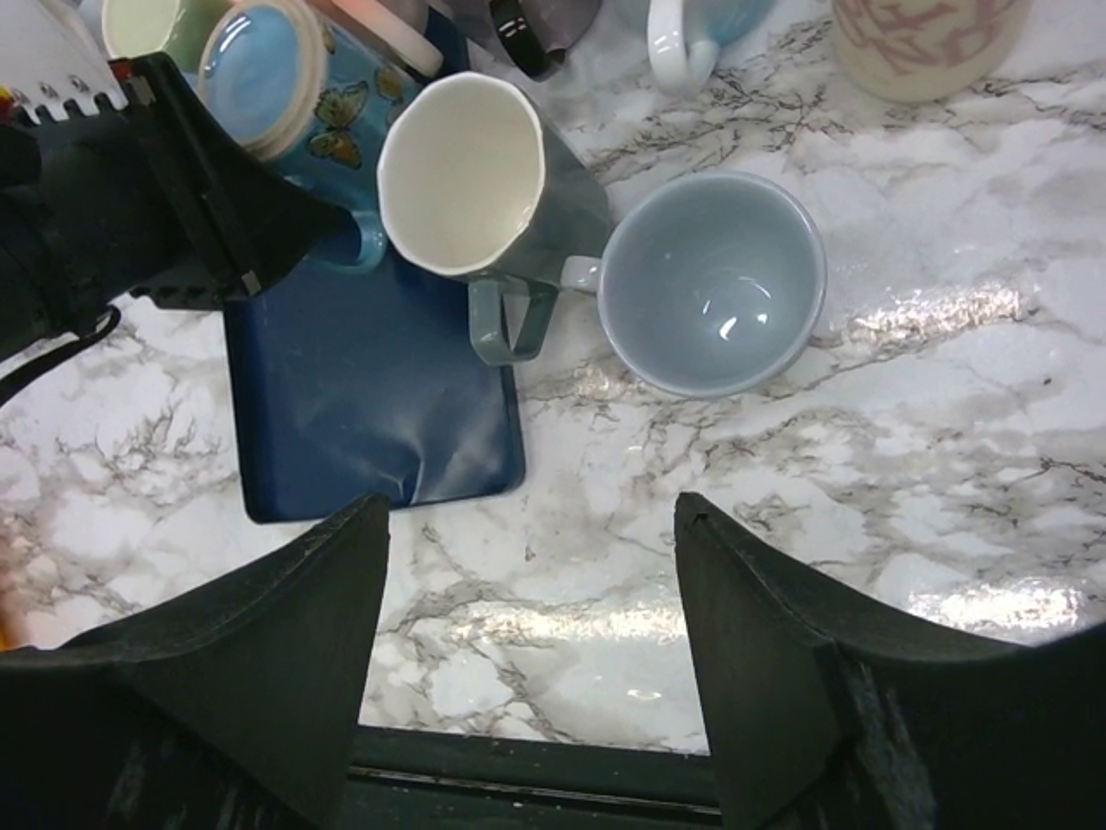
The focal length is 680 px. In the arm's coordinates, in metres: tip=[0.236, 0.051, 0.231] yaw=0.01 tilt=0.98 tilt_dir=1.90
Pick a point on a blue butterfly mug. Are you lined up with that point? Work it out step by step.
Blue butterfly mug: pixel (298, 90)
Spot straight below the gripper: (725, 469)
Gap right in the image ≈ -0.169 m
Gap up in the image ≈ 0.180 m
Image right, in the arm's axes = (cos(yaw), sin(yaw)) = (cos(0.01), sin(0.01)) = (1.000, 0.010)
Image up, in the arm's axes = (-sin(yaw), cos(yaw)) = (-0.010, 1.000)
Move = gap right · image right + gap up · image up = -0.169 · (1.000, 0.010) + 0.180 · (-0.010, 1.000) = (-0.171, 0.178) m
Goal = tip + move = (0.236, 0.051) + (-0.171, 0.178) = (0.065, 0.229) m
Distance to move = √((-0.171)² + 0.178²) = 0.247 m
Lined up (within 0.02 m)? 0.247 ≥ 0.02, so no
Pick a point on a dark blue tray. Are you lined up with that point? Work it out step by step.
Dark blue tray: pixel (363, 388)
Spot straight below the gripper: (725, 469)
Gap right in the image ≈ -0.229 m
Gap up in the image ≈ 0.050 m
Image right, in the arm's axes = (cos(yaw), sin(yaw)) = (cos(0.01), sin(0.01)) = (1.000, 0.010)
Image up, in the arm's axes = (-sin(yaw), cos(yaw)) = (-0.010, 1.000)
Move = gap right · image right + gap up · image up = -0.229 · (1.000, 0.010) + 0.050 · (-0.010, 1.000) = (-0.230, 0.048) m
Goal = tip + move = (0.236, 0.051) + (-0.230, 0.048) = (0.006, 0.099) m
Distance to move = √((-0.230)² + 0.048²) = 0.235 m
Lined up (within 0.02 m)? 0.235 ≥ 0.02, so no
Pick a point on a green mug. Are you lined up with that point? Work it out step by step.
Green mug: pixel (140, 26)
Spot straight below the gripper: (725, 469)
Gap right in the image ≈ -0.315 m
Gap up in the image ≈ 0.262 m
Image right, in the arm's axes = (cos(yaw), sin(yaw)) = (cos(0.01), sin(0.01)) = (1.000, 0.010)
Image up, in the arm's axes = (-sin(yaw), cos(yaw)) = (-0.010, 1.000)
Move = gap right · image right + gap up · image up = -0.315 · (1.000, 0.010) + 0.262 · (-0.010, 1.000) = (-0.318, 0.259) m
Goal = tip + move = (0.236, 0.051) + (-0.318, 0.259) = (-0.082, 0.310) m
Distance to move = √((-0.318)² + 0.259²) = 0.410 m
Lined up (within 0.02 m)? 0.410 ≥ 0.02, so no
